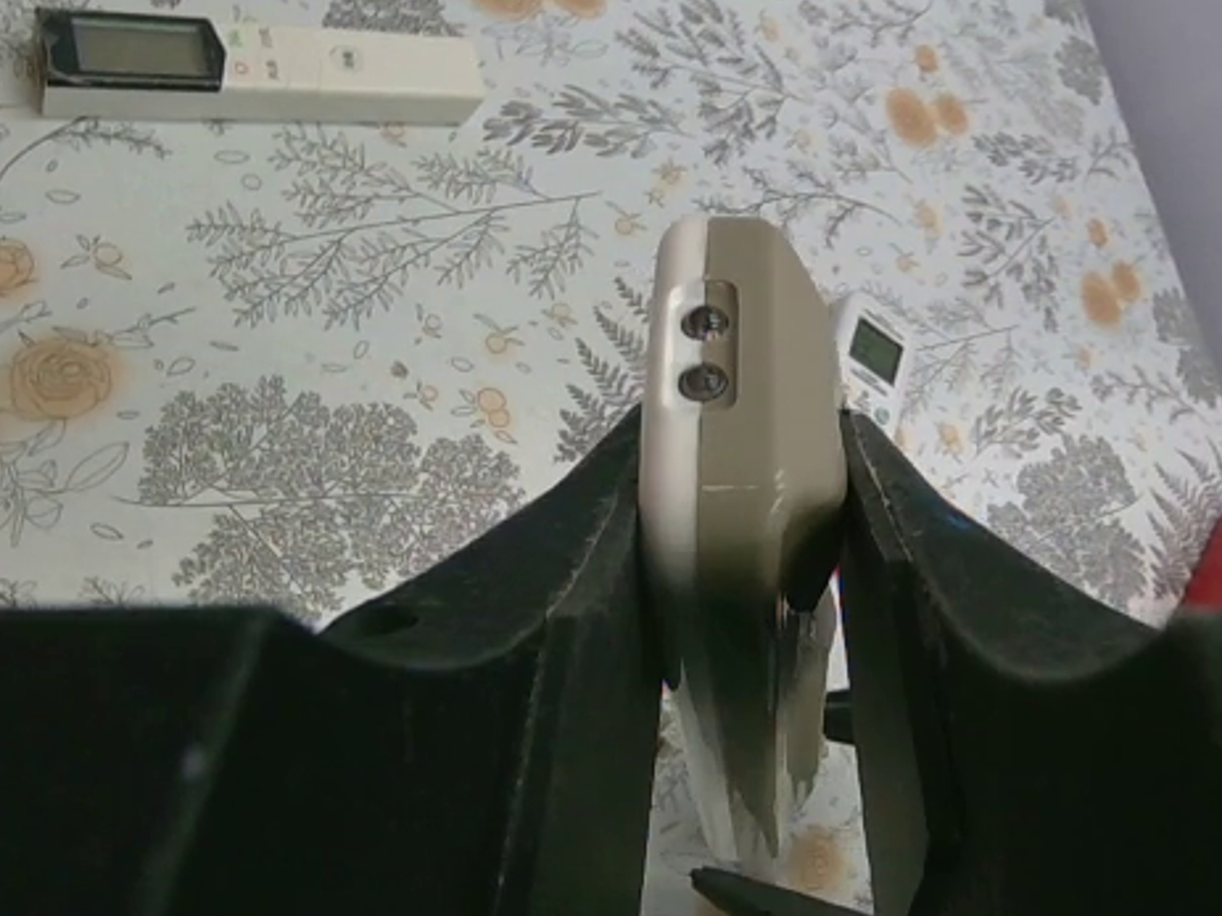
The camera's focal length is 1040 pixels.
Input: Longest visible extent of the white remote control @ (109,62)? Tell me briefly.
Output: Judging from the image, the white remote control @ (109,62) is about 0.15 m long.
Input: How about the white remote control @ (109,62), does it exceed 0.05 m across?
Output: No
